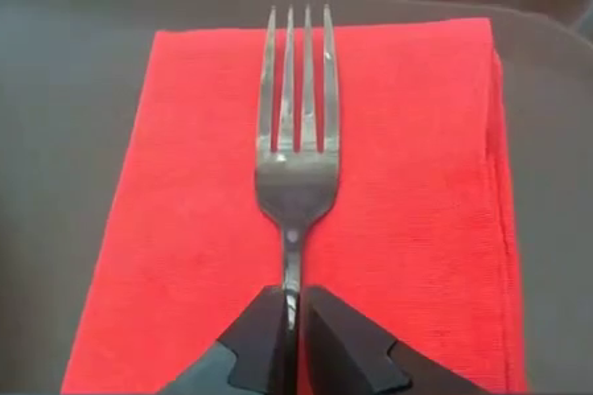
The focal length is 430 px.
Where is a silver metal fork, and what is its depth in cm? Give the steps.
Location: (296, 173)
Endpoints: (255, 169), (337, 169)
Apparent span = 337 − 255 = 82 px
Actual span ≈ 2.3 cm
Depth = focal length × actual span / apparent span = 430 × 2.3 / 82 = 12.1 cm
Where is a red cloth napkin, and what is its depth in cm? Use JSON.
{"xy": [411, 243], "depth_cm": 11.0}
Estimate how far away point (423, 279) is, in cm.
10.6
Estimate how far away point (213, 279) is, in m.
0.118
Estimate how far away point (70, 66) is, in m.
0.156
